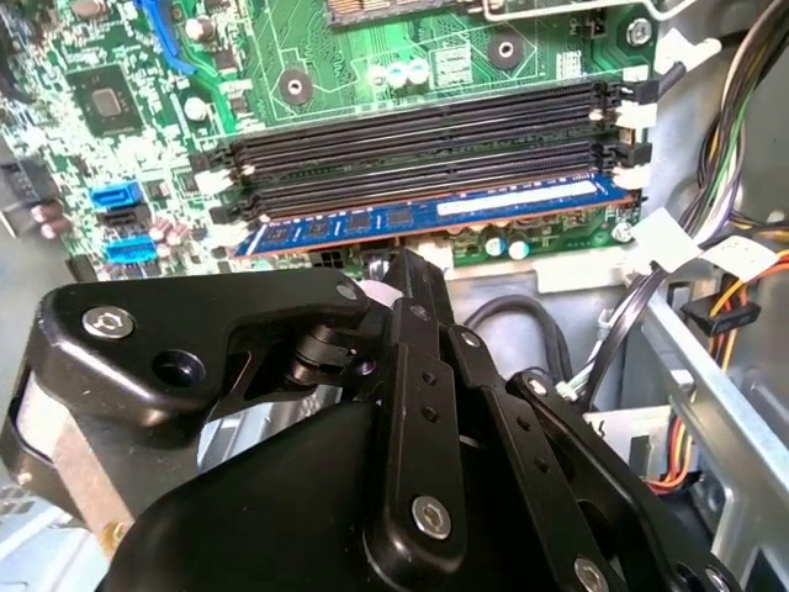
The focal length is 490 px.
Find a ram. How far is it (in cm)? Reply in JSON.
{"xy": [421, 218], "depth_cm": 17.0}
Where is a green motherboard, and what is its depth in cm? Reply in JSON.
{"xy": [308, 51], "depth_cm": 16.9}
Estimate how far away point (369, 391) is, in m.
0.100
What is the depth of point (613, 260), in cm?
21.3
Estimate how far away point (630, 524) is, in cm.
8.8
